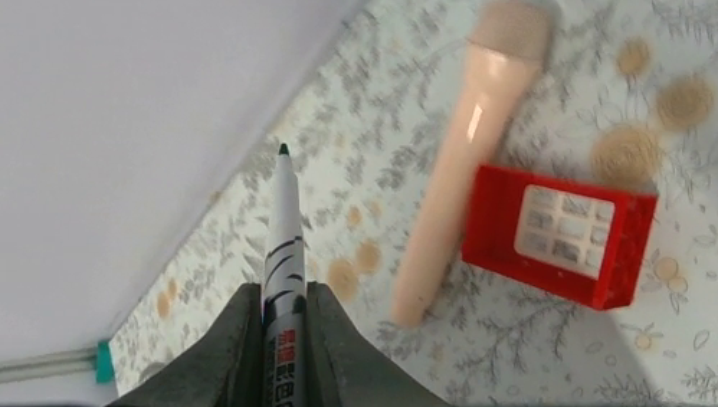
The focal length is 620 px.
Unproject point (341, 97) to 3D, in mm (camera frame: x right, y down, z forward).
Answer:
(-17, -94, 555)

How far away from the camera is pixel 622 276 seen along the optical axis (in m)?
0.351

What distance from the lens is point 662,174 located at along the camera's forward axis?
355 millimetres

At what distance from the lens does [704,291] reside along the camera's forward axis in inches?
13.31

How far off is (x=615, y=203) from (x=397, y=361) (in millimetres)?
227

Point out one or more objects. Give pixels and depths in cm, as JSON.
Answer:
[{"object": "marker", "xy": [284, 226], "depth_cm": 15.3}, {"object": "pink microphone", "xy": [471, 156], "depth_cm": 41.4}, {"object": "red brick", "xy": [560, 233], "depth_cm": 39.5}]

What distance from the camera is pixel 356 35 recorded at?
54.4cm

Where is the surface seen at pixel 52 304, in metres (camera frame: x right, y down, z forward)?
(-0.429, 0.141, 0.824)

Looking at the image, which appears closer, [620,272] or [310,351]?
[310,351]

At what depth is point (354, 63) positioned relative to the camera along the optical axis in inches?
21.46

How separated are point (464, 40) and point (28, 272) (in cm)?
59.0

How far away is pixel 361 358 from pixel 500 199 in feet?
1.096

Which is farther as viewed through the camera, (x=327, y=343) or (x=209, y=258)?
(x=209, y=258)

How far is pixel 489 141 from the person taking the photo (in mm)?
410

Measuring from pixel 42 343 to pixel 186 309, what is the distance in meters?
0.333

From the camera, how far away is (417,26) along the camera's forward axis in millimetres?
490

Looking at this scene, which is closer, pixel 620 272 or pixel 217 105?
pixel 620 272

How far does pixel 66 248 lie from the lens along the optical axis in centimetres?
71.3
